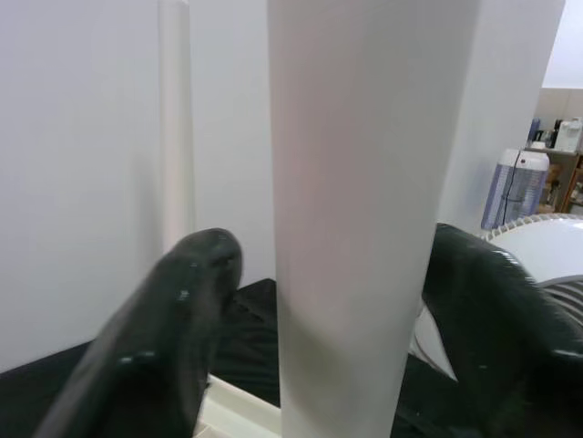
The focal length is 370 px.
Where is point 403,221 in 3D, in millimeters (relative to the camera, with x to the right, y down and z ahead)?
(21, 1, 67)

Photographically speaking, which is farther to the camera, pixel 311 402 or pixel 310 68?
pixel 311 402

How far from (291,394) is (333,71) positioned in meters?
0.077

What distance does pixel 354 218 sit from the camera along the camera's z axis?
6.6 cm

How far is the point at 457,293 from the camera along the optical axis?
0.244 ft

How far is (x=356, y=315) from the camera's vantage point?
0.074 meters

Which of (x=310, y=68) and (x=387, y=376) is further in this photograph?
(x=387, y=376)

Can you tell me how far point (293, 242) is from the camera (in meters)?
0.074

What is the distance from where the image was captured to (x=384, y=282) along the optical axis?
0.234ft

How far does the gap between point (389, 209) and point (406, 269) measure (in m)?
0.015

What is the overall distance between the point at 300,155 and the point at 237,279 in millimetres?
37

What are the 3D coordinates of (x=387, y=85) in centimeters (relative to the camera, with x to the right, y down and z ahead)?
(1.6, -2.1, 5.8)

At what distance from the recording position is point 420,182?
0.065 metres

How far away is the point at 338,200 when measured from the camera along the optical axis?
0.066 meters

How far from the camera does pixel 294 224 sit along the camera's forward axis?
0.073 meters

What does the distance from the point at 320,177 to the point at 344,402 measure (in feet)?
0.175

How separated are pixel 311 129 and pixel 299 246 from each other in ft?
0.078

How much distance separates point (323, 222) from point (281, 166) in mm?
14

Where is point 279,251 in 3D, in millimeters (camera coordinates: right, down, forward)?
(-3, 8, 79)

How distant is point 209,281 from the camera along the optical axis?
0.247ft
